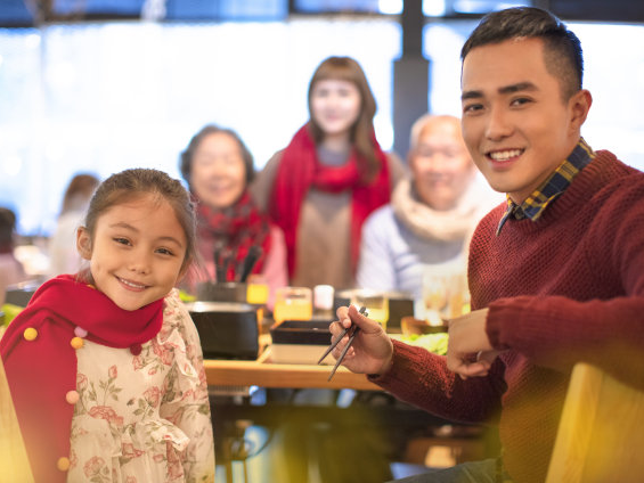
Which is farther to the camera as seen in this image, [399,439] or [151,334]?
[399,439]

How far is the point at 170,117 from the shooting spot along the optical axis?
5550 mm

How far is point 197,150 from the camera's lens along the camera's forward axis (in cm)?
299

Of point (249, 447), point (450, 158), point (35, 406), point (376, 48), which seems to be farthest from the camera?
point (376, 48)

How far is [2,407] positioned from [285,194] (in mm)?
2615

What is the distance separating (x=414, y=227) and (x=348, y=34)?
115 inches

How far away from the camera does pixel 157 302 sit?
1224 mm

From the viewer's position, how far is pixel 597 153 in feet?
3.40

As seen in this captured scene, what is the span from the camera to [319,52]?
17.8ft

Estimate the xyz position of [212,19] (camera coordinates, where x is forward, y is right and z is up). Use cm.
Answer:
(542, -91, 185)

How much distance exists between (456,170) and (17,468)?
244 centimetres

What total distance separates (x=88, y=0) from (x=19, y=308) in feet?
15.6

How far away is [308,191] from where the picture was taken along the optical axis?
333 cm

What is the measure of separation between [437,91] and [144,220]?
14.6 ft

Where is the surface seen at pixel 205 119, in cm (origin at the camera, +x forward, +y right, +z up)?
(549, -98, 103)

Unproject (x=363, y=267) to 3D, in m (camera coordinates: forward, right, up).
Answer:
(3.00, 0.19, -0.12)

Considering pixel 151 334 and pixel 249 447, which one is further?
pixel 249 447

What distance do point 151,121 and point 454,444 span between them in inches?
158

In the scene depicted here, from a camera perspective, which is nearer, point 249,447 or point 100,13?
point 249,447

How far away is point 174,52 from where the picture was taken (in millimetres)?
5511

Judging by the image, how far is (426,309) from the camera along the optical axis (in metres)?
1.89

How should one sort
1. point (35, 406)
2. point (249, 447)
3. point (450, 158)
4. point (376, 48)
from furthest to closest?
1. point (376, 48)
2. point (450, 158)
3. point (249, 447)
4. point (35, 406)

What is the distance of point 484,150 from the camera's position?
109 cm
